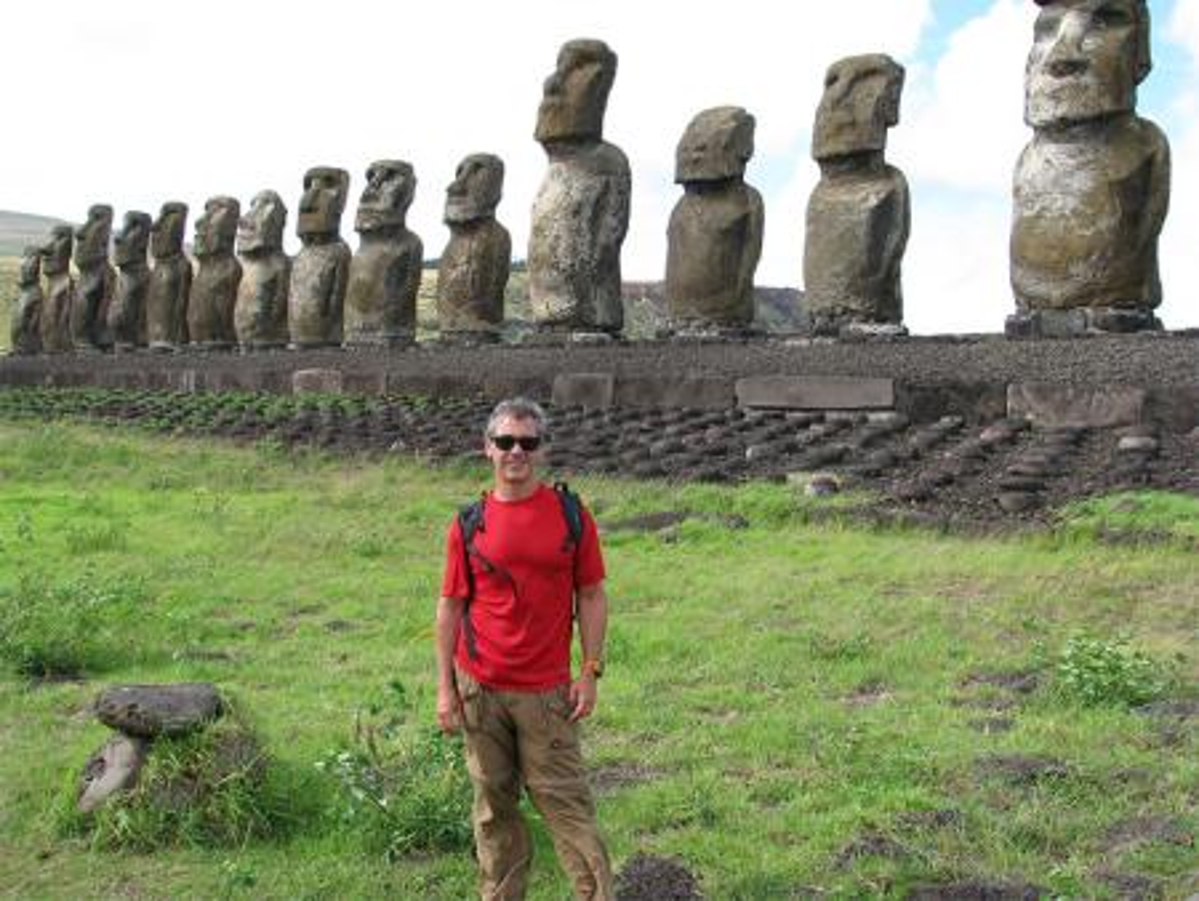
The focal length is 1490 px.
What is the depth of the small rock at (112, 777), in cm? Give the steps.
Opposite edges: (118, 733), (91, 812)
Actual size ≈ 23.0 cm
Size in the image = √((118 − 91)² + (812 − 733)²) = 83 px
Depth = focal length × actual size ÷ size in the image = 1490 × 23.0 ÷ 83 = 412.9 cm
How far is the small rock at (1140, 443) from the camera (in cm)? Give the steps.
Opposite edges: (1116, 444), (1159, 443)
Actual size ≈ 24.1 cm
Size in the image = √((1159 − 1116)² + (444 − 443)²) = 43 px
Depth = focal length × actual size ÷ size in the image = 1490 × 24.1 ÷ 43 = 835.1 cm
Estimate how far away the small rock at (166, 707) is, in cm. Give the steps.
Opposite edges: (93, 713), (224, 709)
Actual size ≈ 35.6 cm
Size in the image = √((224 − 93)² + (713 − 709)²) = 131 px
Depth = focal length × actual size ÷ size in the image = 1490 × 35.6 ÷ 131 = 404.9 cm
